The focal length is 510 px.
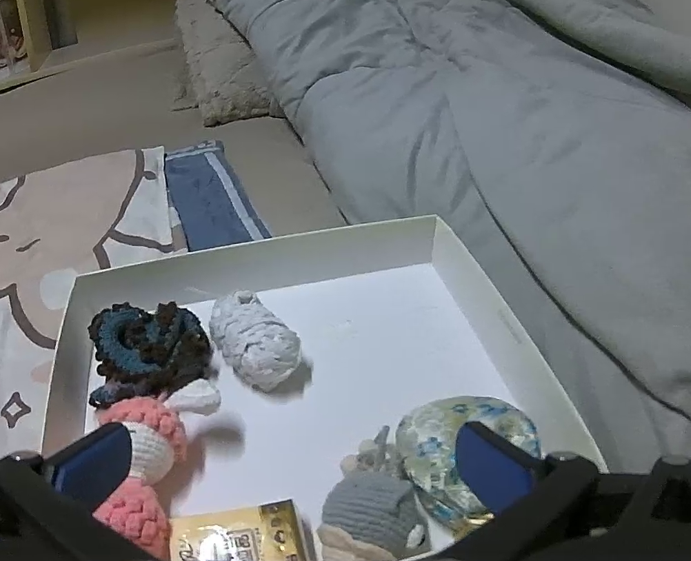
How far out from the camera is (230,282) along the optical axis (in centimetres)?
42.1

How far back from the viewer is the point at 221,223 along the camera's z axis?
1.689ft

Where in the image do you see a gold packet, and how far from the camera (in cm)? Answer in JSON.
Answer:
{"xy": [243, 535], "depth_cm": 24.5}

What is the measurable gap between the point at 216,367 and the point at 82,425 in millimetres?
108

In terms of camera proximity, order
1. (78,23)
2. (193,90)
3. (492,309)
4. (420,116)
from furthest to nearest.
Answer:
(78,23) → (193,90) → (420,116) → (492,309)

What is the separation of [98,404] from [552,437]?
0.981 feet

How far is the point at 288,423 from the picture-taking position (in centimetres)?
33.1

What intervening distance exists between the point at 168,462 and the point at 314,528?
0.307 feet

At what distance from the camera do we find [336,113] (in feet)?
1.892

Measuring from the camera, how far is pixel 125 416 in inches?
10.65

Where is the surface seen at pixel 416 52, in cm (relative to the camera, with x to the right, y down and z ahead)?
(9.5, -29.1, 61.0)

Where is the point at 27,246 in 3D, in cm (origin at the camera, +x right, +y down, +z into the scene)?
(-34.7, -4.1, 48.7)

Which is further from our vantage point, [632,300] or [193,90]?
[193,90]

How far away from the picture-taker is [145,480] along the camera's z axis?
25.9cm

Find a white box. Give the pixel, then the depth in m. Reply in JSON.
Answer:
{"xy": [501, 318], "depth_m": 0.359}

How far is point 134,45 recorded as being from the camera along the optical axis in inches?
40.78

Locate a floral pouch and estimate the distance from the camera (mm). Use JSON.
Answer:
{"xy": [432, 443], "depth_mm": 282}

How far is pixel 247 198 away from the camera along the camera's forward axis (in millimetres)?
564

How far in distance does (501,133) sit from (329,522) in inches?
13.44

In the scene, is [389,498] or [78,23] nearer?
[389,498]

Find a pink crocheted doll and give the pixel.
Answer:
(143, 463)
